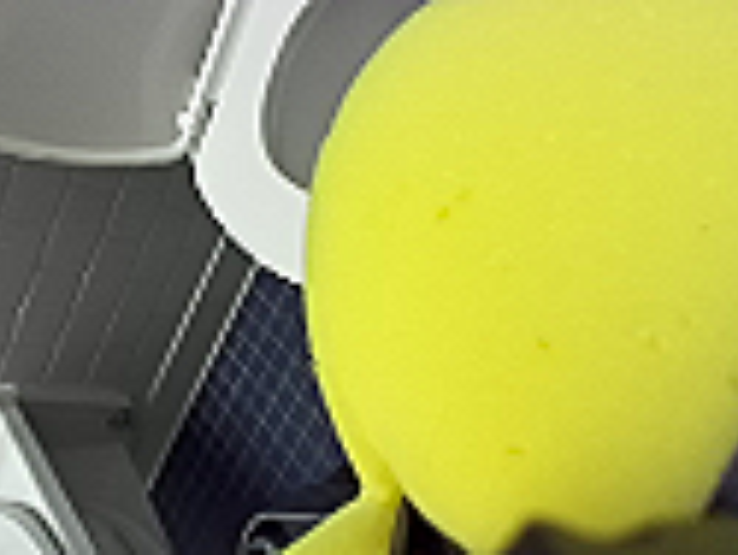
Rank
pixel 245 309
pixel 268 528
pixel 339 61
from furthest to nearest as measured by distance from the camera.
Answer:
pixel 245 309
pixel 268 528
pixel 339 61

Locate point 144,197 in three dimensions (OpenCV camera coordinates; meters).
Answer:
(-0.401, -0.143, 0.927)

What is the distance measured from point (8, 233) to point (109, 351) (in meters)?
0.31

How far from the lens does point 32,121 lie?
49.8 centimetres

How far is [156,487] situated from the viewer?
1.28 m

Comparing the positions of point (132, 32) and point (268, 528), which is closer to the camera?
point (132, 32)

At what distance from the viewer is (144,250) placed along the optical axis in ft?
3.19

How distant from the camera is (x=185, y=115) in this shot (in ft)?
1.88

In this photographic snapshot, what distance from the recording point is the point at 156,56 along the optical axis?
21.42 inches

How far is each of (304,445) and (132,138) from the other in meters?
0.70

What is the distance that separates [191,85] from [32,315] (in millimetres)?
562

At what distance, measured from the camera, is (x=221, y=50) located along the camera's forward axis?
531 mm

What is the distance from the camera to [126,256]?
953 millimetres

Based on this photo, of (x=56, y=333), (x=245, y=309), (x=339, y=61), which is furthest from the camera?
(x=245, y=309)

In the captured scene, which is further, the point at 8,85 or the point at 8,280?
the point at 8,280

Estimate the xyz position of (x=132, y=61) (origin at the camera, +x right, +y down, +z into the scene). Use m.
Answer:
(-0.244, -0.223, 0.536)

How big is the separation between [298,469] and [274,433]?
9.3cm

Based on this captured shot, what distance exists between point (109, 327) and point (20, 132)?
0.58 m

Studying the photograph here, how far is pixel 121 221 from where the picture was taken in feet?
3.00

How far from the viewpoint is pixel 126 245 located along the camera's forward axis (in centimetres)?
94.2

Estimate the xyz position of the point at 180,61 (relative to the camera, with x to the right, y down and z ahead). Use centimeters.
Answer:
(-20.2, -23.1, 55.6)

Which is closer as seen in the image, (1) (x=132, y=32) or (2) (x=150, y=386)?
(1) (x=132, y=32)
